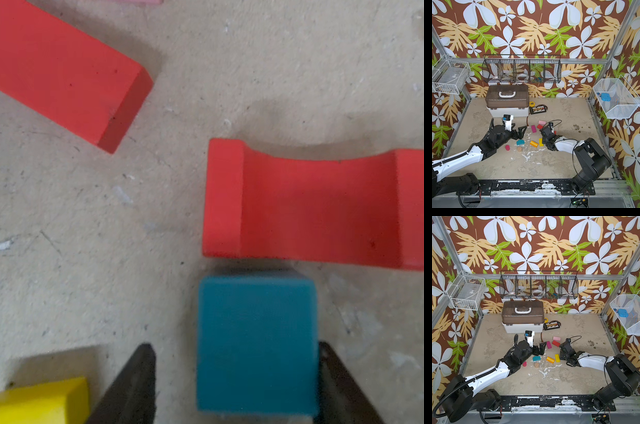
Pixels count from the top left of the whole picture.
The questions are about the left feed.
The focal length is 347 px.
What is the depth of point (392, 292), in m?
0.11
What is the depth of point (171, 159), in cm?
12.3
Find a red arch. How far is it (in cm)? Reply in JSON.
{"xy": [320, 207], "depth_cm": 9.9}
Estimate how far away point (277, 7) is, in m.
0.13
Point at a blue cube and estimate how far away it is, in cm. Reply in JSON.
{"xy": [255, 319], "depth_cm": 8.6}
